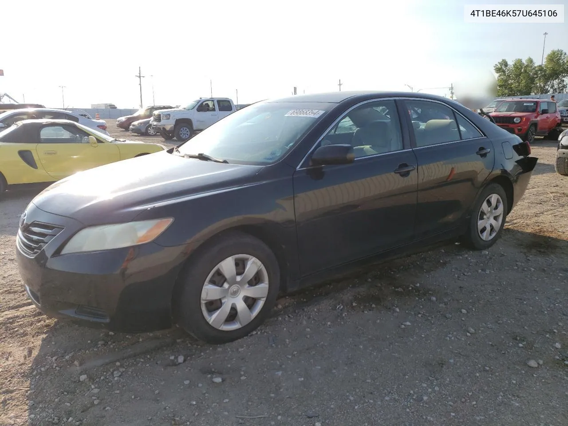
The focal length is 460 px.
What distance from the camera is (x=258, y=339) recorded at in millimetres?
3160

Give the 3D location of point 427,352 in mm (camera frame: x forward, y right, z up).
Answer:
(3000, 932, -906)

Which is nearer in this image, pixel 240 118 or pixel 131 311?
pixel 131 311

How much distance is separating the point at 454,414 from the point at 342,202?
158 cm

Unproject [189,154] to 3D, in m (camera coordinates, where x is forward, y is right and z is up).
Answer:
(3.89, -0.80, 0.49)

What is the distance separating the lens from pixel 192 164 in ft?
11.4

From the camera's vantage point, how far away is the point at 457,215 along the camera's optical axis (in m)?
4.43

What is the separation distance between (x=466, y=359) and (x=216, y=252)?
1.71 metres

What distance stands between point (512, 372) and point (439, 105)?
265cm

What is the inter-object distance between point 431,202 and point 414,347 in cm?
149

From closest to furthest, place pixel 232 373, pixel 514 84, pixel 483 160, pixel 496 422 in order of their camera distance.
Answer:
pixel 496 422 < pixel 232 373 < pixel 483 160 < pixel 514 84

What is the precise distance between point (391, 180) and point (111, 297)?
7.49ft

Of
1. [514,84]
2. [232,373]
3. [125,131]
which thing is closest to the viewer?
[232,373]

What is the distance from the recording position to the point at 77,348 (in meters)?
3.07

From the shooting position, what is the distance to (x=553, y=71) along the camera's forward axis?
178ft

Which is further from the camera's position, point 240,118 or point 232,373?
point 240,118

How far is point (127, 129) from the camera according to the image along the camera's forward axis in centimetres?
2858

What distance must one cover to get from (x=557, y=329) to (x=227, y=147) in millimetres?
2809

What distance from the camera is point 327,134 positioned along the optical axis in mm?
3529

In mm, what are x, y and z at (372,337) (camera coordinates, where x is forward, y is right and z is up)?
(3184, 610, -855)

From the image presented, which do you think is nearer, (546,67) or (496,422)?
(496,422)

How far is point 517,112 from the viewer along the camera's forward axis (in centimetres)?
1748

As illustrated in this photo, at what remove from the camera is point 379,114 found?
393 cm
